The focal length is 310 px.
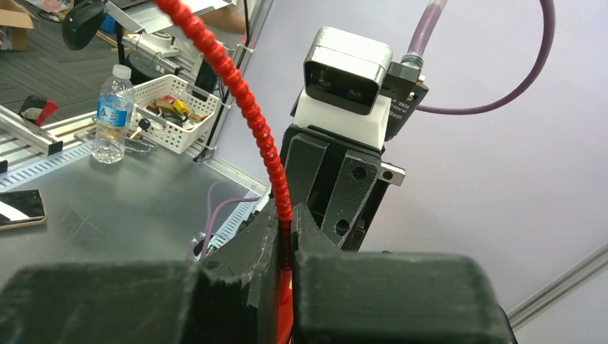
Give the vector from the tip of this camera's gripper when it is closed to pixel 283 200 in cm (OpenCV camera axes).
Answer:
(0.0, -0.7, -3.6)

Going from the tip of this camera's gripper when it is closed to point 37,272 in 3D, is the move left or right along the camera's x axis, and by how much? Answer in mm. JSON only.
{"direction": "left", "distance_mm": 23}

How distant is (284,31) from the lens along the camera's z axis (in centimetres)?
71.3

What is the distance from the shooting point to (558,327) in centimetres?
77.7

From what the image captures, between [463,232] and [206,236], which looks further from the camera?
[463,232]

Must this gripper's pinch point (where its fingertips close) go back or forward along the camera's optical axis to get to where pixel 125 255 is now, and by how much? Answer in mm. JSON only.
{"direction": "forward", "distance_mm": 393}

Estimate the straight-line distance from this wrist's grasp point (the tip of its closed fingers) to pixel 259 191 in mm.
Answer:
733

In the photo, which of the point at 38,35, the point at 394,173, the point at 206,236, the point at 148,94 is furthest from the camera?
the point at 38,35

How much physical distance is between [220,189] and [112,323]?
0.801m

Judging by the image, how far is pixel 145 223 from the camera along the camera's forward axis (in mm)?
614

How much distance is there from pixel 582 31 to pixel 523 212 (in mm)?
415

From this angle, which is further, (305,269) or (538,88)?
(538,88)

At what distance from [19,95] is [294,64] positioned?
2158 millimetres

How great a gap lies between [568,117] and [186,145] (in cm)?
92.0

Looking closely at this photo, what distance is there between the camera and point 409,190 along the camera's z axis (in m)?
0.814

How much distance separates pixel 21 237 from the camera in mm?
484

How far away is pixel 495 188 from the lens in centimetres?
76.0

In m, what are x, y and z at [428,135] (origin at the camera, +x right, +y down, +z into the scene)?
(0.311, -0.084, 0.747)

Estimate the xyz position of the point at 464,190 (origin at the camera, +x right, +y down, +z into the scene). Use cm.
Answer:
(41.7, 5.3, 78.0)

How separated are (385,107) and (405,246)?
0.780 metres

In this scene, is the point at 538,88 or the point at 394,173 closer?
the point at 394,173

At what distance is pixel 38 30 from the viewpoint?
2.656 meters

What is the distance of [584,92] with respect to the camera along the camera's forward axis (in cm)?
63.7

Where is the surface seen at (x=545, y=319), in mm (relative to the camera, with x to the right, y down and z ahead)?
(658, 400, 817)

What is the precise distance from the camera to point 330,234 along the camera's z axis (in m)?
0.180

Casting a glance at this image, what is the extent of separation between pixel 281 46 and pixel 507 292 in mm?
912

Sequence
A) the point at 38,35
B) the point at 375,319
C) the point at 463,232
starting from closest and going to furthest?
1. the point at 375,319
2. the point at 463,232
3. the point at 38,35
